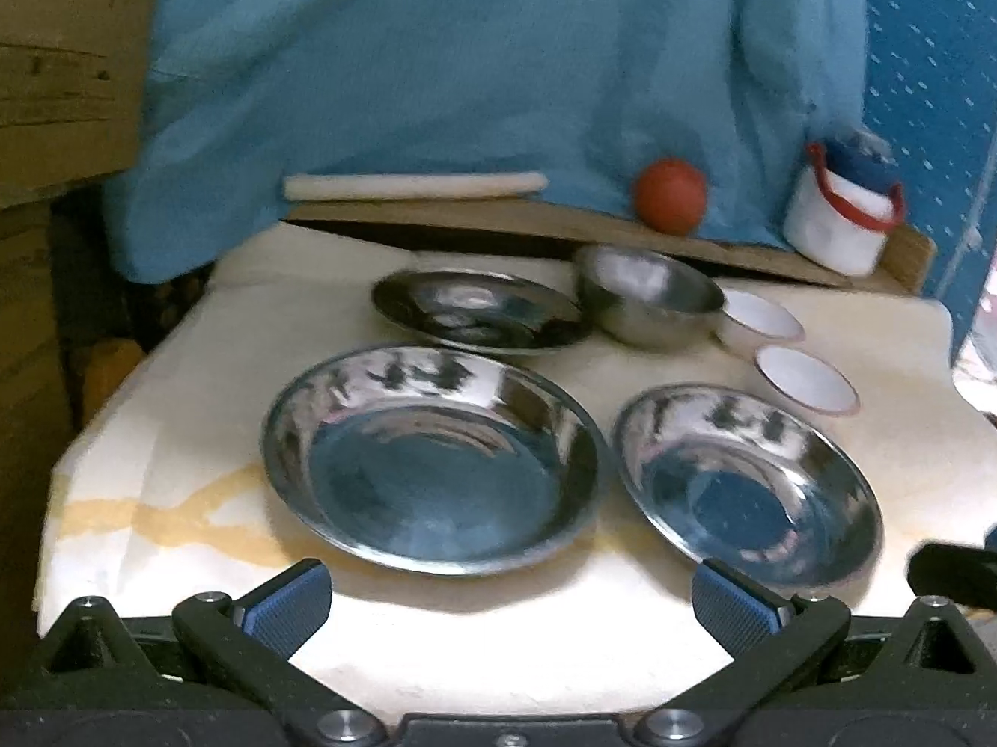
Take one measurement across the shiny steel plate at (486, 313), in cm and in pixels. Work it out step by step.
Real span ~ 15.8 cm
Edge pixels: (372, 297), (590, 328)
Span in the image = sqrt((590 - 372)**2 + (328 - 297)**2) = 220 px
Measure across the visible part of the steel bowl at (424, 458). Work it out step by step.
Real span ~ 16.2 cm
Edge pixels: (265, 423), (599, 498)
Span in the image = sqrt((599 - 265)**2 + (498 - 423)**2) = 342 px
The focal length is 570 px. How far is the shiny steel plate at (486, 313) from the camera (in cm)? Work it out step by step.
Depth = focal length * real span / span in the image = 570 * 15.8 / 220 = 40.9 cm
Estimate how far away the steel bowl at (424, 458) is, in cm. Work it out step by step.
Depth = focal length * real span / span in the image = 570 * 16.2 / 342 = 27.0 cm
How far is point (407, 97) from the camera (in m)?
0.415
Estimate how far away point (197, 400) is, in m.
0.270
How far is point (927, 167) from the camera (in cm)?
52.9
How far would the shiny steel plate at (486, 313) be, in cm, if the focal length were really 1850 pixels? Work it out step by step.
Depth = focal length * real span / span in the image = 1850 * 15.8 / 220 = 132.9 cm
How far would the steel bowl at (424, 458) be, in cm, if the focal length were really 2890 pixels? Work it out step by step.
Depth = focal length * real span / span in the image = 2890 * 16.2 / 342 = 136.9 cm
